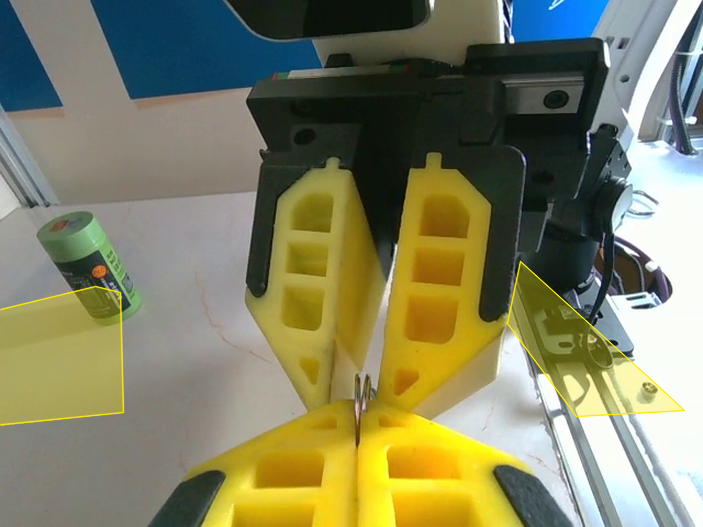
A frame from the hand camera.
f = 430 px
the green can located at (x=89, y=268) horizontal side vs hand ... left
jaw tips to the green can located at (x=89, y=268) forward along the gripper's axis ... 28.5 centimetres
